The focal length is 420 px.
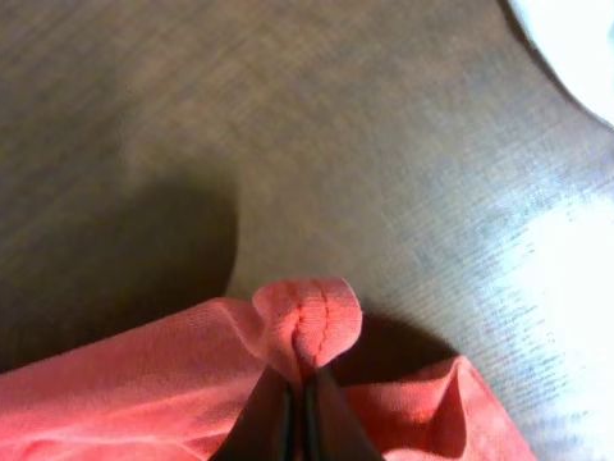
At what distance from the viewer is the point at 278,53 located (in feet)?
0.360

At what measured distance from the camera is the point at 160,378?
0.374 feet

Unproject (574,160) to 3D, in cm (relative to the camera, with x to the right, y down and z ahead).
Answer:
(7.7, -2.0, 12.0)

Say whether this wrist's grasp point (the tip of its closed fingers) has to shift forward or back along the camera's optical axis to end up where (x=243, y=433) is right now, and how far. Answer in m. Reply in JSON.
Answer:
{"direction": "back", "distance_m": 0.034}

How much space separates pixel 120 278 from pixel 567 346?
146 millimetres

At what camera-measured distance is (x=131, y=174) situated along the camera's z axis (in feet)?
0.387

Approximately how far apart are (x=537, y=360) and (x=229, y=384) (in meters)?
0.101

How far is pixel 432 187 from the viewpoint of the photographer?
121 millimetres

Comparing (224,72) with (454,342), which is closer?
(224,72)

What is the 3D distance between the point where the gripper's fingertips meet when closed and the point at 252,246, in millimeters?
45

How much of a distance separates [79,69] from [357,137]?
0.255 feet

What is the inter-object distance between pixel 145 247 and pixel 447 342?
100 millimetres

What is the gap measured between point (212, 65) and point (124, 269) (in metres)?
0.066

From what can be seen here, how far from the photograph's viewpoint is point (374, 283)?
0.425 feet

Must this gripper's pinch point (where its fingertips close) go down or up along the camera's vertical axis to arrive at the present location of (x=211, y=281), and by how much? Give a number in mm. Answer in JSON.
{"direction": "up", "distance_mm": 19}

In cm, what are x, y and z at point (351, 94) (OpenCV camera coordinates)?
(1.2, -3.7, 11.3)

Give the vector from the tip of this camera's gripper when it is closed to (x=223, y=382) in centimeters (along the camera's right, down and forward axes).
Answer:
(-2.0, 0.7, 1.7)

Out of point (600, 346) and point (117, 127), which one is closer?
point (117, 127)

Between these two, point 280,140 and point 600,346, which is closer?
point 280,140

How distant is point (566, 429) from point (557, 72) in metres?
0.121

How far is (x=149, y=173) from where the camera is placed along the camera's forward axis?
11.8 centimetres

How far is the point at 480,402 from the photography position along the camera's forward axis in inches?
5.37

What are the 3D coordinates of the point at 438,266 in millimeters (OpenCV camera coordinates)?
(40, 11, 128)

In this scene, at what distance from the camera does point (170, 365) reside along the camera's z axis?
11.4 cm

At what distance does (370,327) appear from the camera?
134 mm
